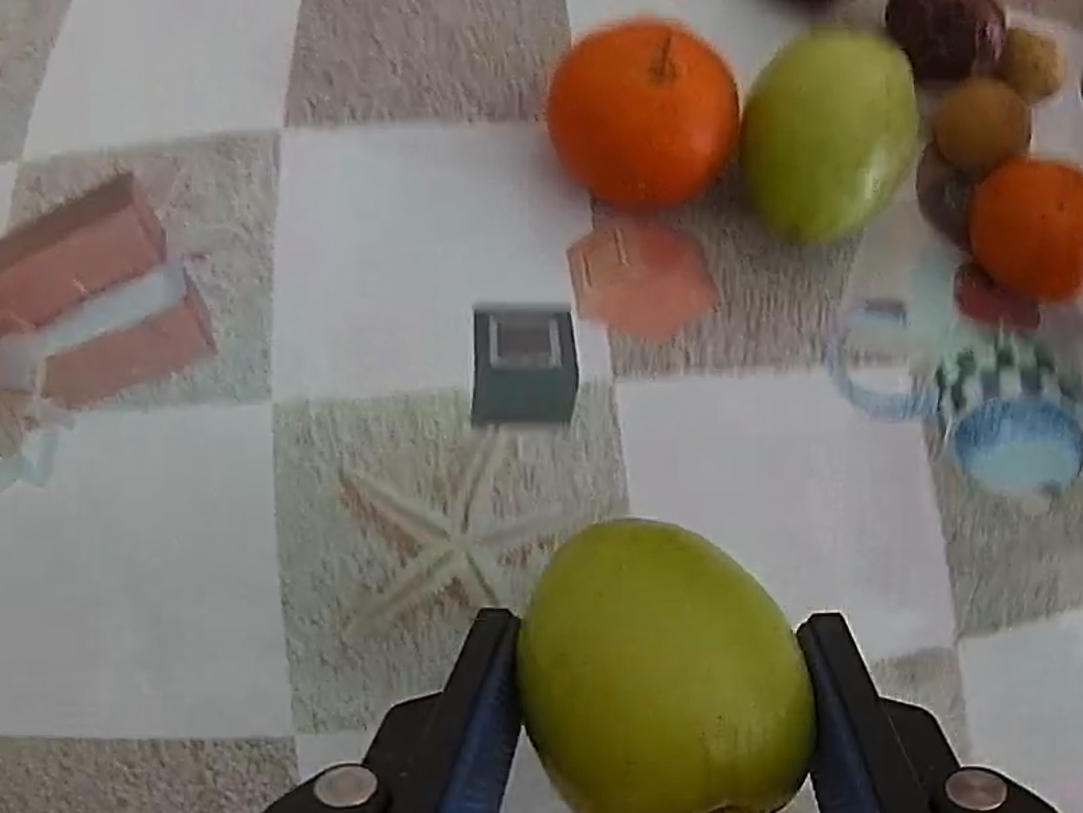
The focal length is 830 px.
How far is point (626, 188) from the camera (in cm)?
15.5
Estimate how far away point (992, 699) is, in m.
0.16
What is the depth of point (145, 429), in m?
0.13
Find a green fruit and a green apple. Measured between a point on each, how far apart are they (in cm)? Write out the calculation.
Green fruit: pixel (833, 113), depth ~ 15.0 cm
Green apple: pixel (661, 677), depth ~ 9.1 cm
Gap across the image ~ 9.5 cm
Depth gap = 15.0 - 9.1 = 5.9 cm
Straight-line distance = sqrt(gap across the image**2 + depth gap**2) = sqrt(9.5**2 + 5.9**2) = 11.2 cm
